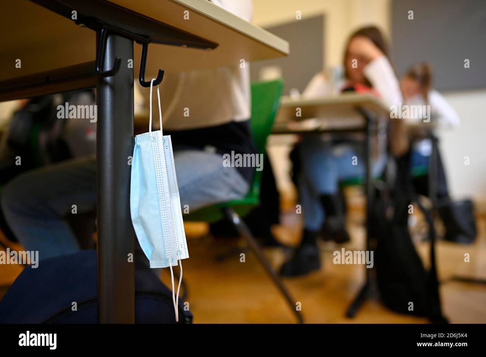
Q1. Can you measure the black table leg near (116, 187) to the black backpack near (403, 254)?
a) 0.46 metres b) 0.65 metres c) 0.91 metres
A1. c)

Q2. Can you measure the surface at (420, 293) to the light blue surgical mask near (157, 201)?
a) 0.89 metres b) 2.54 metres c) 4.27 metres d) 1.50 metres
A2. a)

Q3. Can you measure the black shoe near (335, 218) to the white sleeve near (384, 80)?
a) 0.48 metres b) 0.70 metres
A3. a)

Q4. Can you measure the surface at (159, 207) to the surface at (118, 225)?
a) 0.02 metres b) 0.04 metres c) 0.07 metres
A4. c)

